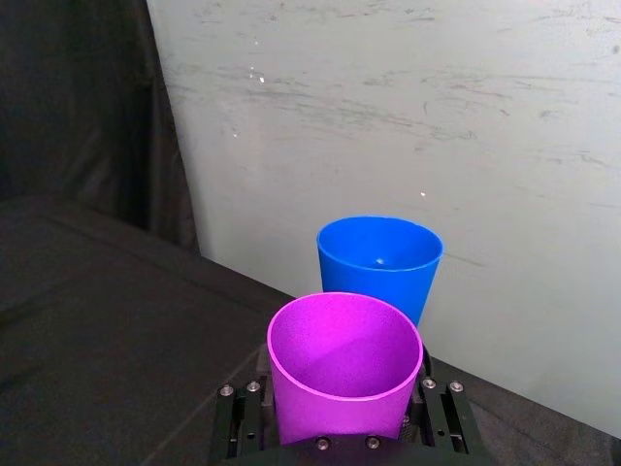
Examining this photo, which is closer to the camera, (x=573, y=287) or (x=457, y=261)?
(x=573, y=287)

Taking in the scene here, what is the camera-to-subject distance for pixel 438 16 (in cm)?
47.5

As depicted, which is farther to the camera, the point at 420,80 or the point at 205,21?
the point at 205,21

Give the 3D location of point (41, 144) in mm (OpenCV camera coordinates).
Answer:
(-476, -159, 671)

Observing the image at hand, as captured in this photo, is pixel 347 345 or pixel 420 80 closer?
pixel 347 345

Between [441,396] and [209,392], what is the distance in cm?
24.2

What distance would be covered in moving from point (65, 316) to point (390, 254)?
36.7 centimetres

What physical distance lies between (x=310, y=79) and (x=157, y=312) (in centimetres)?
43.1

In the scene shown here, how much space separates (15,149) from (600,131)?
2.824 feet

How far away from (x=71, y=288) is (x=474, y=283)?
560mm

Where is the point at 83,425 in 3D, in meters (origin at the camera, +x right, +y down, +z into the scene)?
(-0.177, 0.151, 0.297)

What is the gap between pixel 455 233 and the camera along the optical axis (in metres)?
0.580

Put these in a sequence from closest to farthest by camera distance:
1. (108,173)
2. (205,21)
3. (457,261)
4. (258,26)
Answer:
(457,261) → (258,26) → (205,21) → (108,173)

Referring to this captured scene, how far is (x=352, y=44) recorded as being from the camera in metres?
0.556

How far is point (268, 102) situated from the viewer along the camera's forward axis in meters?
0.696

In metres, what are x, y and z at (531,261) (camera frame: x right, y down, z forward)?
(0.308, 0.039, 0.529)

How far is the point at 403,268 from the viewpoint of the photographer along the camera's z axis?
226mm

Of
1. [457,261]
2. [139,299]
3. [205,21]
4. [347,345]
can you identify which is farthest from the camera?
[205,21]

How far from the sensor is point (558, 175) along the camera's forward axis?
466 millimetres

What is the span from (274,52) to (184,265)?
15.47 inches

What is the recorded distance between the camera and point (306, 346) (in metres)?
0.152

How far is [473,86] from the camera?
0.483m

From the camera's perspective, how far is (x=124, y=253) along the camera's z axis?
0.516 meters
